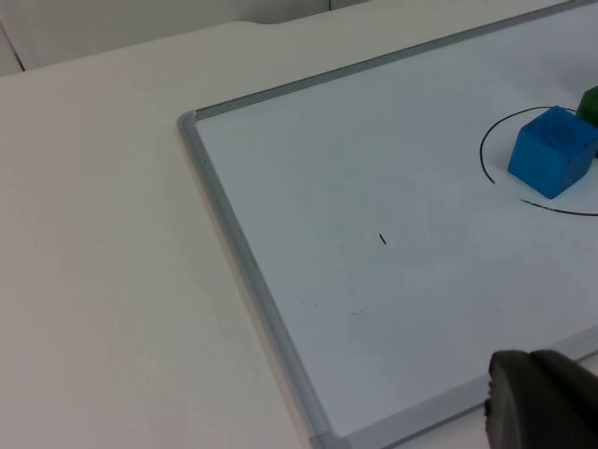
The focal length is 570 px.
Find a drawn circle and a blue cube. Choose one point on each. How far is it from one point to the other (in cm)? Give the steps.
Drawn circle: at (577, 200), depth ~ 50.6 cm
Blue cube: at (555, 150), depth ~ 47.8 cm
Gap in the image plane ~ 5.1 cm
Depth gap = 50.6 - 47.8 = 2.8 cm
Distance = sqrt(gap in the image plane**2 + depth gap**2) = sqrt(5.1**2 + 2.8**2) = 5.8 cm
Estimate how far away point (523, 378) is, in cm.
10.3
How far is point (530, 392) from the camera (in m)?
0.098
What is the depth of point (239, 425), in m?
0.393
